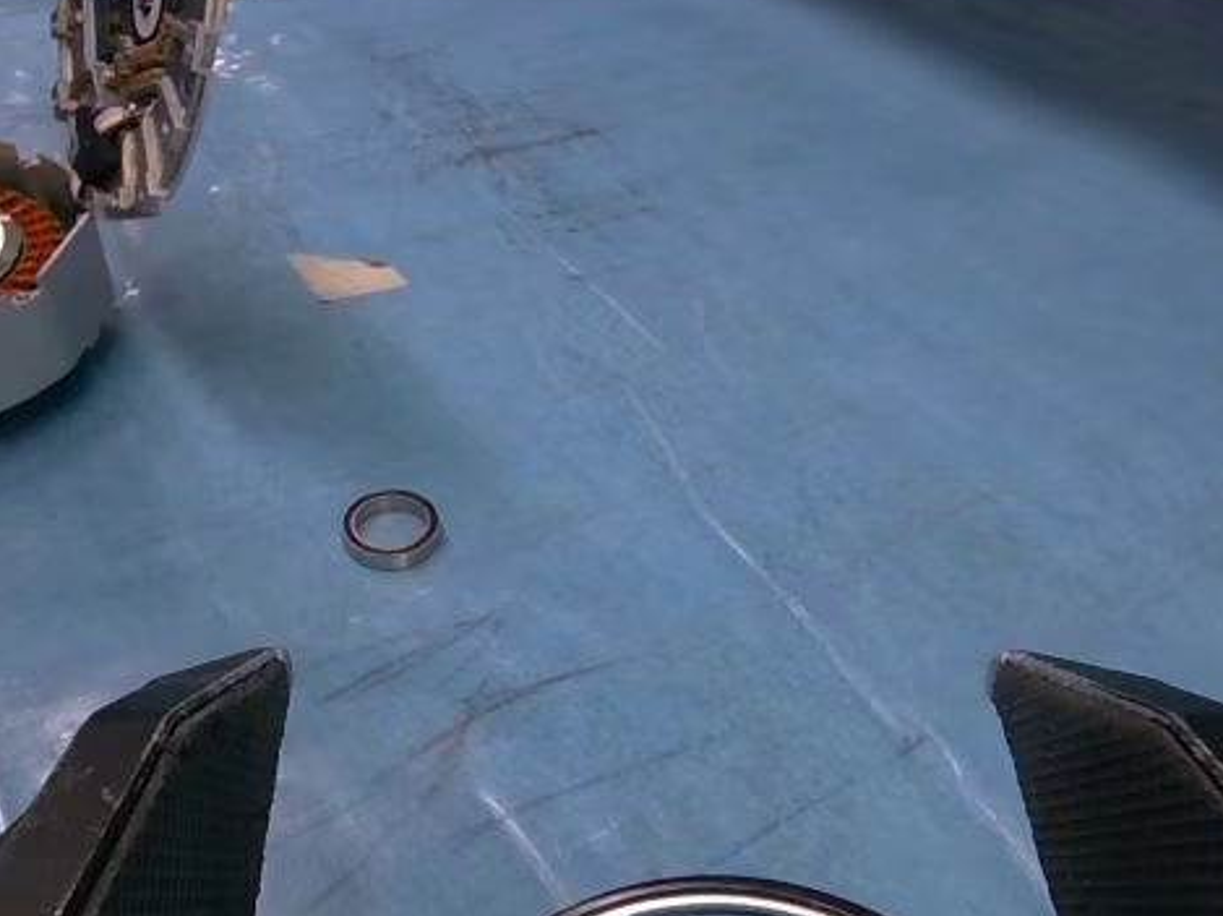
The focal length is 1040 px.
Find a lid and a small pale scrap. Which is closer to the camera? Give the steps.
Lid: pixel (139, 24), depth ~ 20.5 cm
Small pale scrap: pixel (332, 275), depth ~ 27.9 cm
Compare the depths: 20.5 < 27.9
Answer: lid
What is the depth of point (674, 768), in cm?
18.0
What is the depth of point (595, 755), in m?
0.181
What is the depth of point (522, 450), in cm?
23.2
